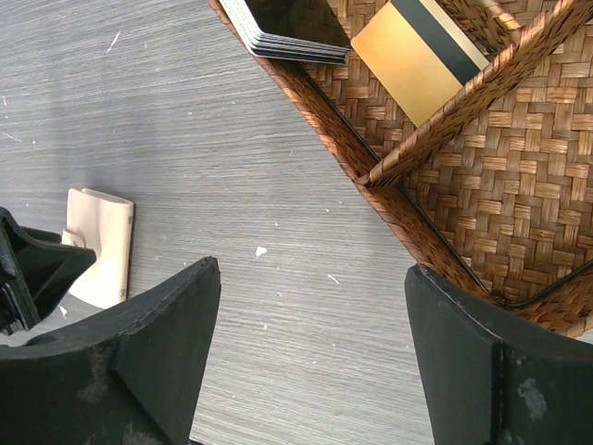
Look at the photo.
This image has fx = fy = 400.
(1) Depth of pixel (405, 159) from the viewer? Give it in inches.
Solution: Around 8 in
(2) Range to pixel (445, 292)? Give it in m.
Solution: Around 0.11 m
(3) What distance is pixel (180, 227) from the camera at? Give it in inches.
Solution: Around 14 in
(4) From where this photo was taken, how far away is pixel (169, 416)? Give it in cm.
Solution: Around 10 cm
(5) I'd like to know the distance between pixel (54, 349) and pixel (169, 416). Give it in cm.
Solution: Around 4 cm
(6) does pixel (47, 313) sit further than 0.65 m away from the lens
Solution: No
